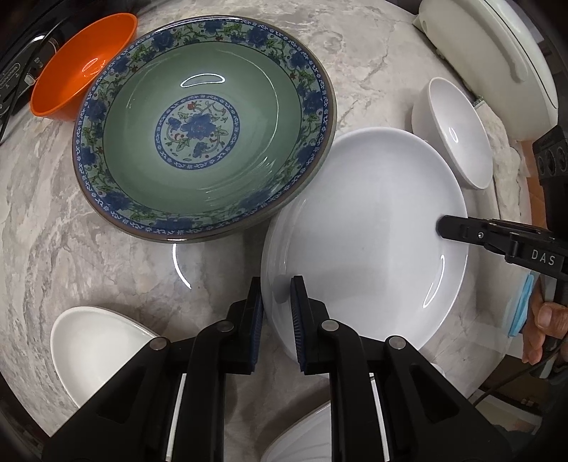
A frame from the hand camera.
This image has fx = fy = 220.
viewer distance to the point at (274, 386): 0.139m
larger camera distance the point at (450, 335) or the point at (323, 151): The point at (450, 335)
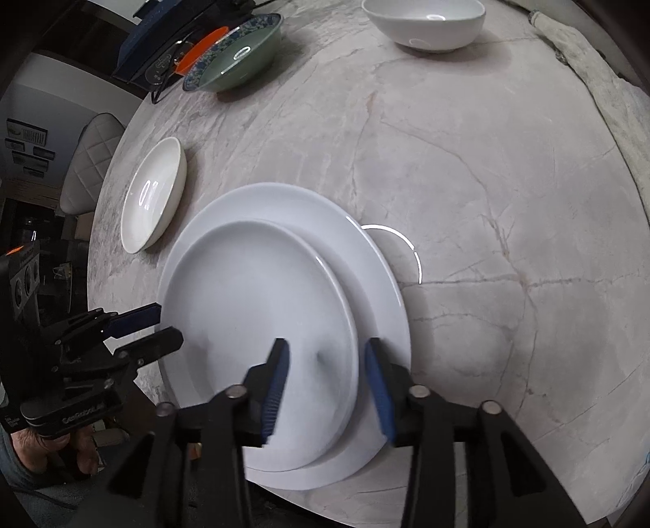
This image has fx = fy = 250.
viewer distance to the point at (539, 291): 0.105m
larger camera distance the point at (472, 399) or the point at (431, 427): The point at (472, 399)
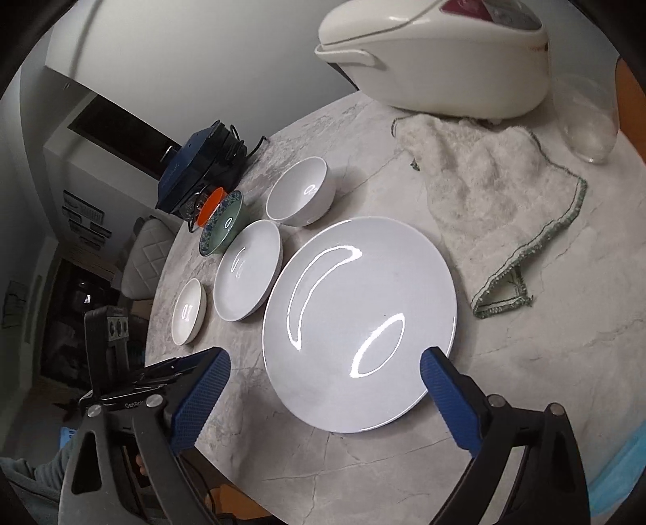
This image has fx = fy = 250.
viewer distance to the point at (460, 196): 0.206m
larger camera distance the point at (507, 313) or the point at (269, 440): The point at (269, 440)
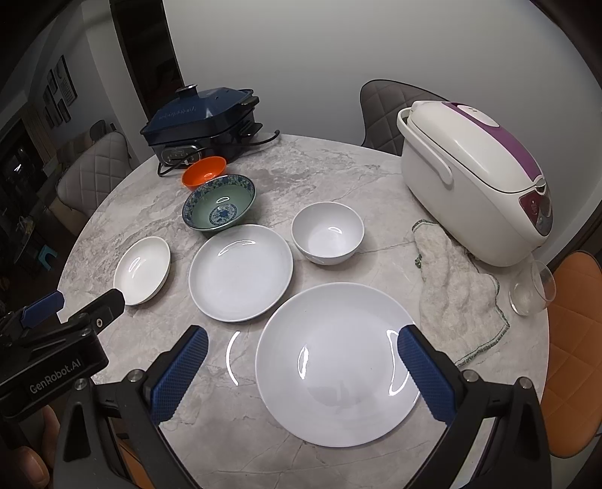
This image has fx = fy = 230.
viewer distance to the point at (280, 220): 0.424m
larger camera distance the point at (282, 176) or the point at (131, 292): The point at (282, 176)
